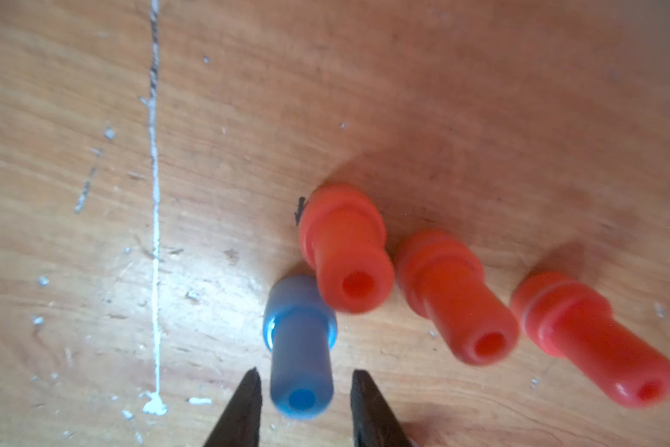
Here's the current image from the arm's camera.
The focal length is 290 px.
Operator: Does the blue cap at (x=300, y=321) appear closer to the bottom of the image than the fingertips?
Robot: No
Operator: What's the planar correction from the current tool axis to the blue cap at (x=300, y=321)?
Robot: Left: 0.003 meters and up: 0.022 meters
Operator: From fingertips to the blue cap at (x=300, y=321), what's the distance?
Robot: Approx. 0.023 meters
